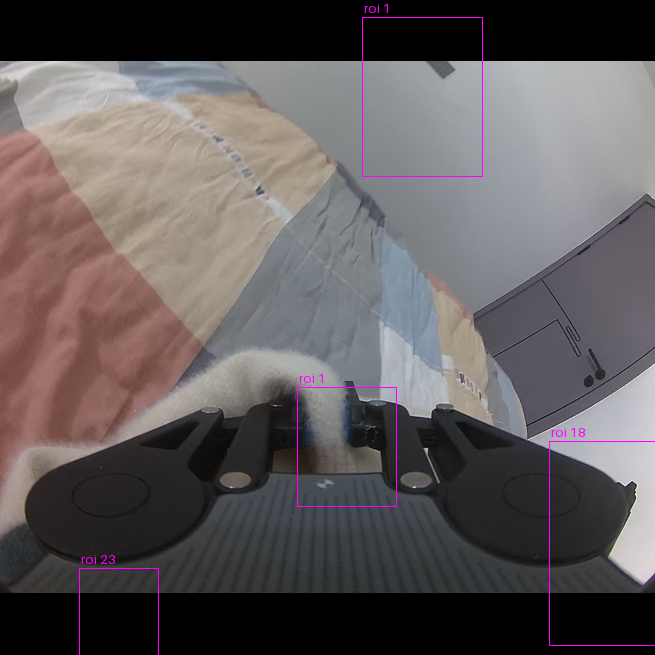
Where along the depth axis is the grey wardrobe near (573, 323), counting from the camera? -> around 120.6 centimeters
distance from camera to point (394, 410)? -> around 10.4 centimeters
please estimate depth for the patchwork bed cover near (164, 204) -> around 20.7 centimeters
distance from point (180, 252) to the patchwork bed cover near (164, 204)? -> around 4.6 centimeters
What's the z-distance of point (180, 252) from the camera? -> around 20.5 centimeters
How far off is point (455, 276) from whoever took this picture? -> around 158.9 centimeters
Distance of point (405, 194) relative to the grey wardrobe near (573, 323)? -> around 106.5 centimeters
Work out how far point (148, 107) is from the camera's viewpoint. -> around 22.8 centimeters
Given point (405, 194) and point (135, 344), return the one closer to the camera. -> point (135, 344)
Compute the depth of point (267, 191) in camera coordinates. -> around 32.0 centimeters
